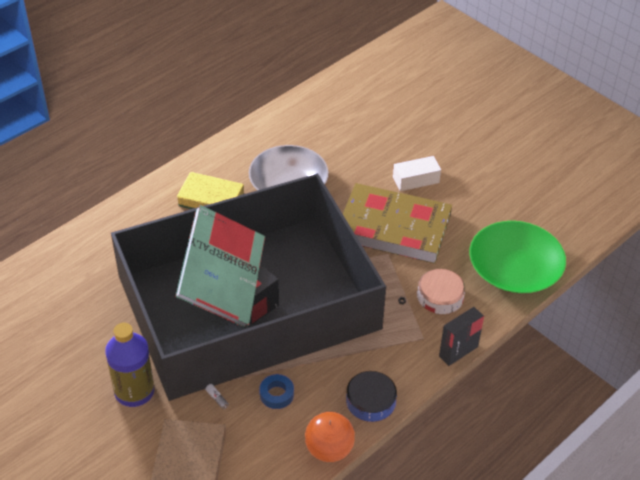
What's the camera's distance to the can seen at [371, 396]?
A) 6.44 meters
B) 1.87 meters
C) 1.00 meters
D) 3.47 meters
B)
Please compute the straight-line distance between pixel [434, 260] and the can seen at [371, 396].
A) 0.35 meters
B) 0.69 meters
A)
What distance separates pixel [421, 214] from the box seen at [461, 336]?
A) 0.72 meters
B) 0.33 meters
B)
